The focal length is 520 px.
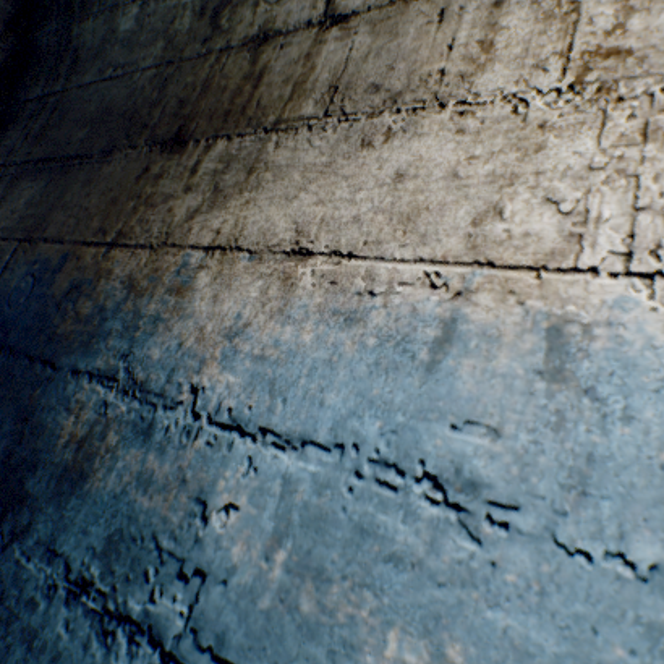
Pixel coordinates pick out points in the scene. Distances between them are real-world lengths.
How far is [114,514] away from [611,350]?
0.87 meters

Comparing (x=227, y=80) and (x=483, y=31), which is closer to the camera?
(x=483, y=31)

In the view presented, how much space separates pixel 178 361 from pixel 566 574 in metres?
0.77

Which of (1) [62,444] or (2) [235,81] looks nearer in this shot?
(1) [62,444]

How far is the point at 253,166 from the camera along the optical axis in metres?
1.20

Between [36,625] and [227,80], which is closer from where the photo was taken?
[36,625]

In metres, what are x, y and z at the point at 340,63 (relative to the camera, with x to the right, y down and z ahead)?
(0.02, -0.64, 1.17)

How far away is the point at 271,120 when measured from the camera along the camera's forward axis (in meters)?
1.24

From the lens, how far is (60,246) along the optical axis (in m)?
1.54

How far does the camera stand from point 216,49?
4.96 ft

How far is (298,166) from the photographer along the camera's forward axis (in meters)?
1.11

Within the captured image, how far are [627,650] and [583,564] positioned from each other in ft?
0.26

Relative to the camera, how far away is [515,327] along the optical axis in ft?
2.34

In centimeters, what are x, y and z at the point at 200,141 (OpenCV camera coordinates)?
(-35, -52, 137)

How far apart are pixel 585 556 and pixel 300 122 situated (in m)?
1.01

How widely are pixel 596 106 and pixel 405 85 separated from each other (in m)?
0.40

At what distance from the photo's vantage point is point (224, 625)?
0.79m

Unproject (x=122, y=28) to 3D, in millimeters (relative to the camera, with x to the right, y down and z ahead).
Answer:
(-785, -1145, 1890)

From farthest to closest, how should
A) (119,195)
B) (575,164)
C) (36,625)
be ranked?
(119,195) > (36,625) > (575,164)

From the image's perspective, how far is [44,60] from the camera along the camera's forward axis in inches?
88.2

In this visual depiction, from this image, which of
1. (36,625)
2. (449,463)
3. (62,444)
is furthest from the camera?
(62,444)

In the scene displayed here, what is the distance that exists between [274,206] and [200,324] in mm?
292

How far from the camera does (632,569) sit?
1.81ft
